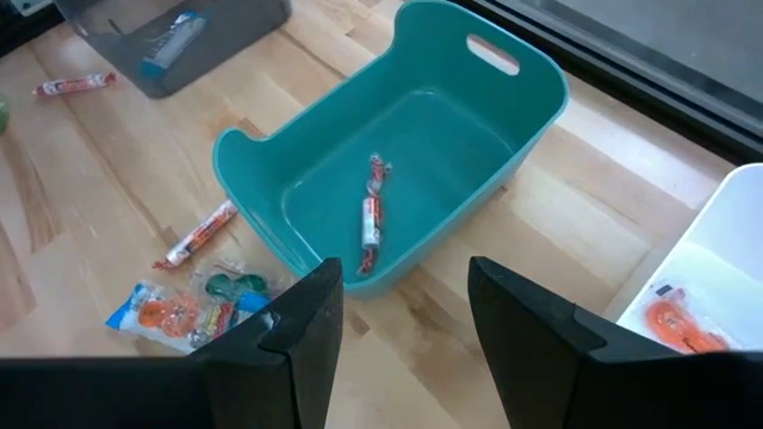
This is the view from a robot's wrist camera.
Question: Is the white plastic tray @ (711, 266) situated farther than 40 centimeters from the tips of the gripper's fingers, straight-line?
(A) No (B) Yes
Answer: (A)

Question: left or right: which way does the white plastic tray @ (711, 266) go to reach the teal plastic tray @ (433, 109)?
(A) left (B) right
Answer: (A)

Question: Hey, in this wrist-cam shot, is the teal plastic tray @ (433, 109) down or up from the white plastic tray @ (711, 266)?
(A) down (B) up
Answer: (B)

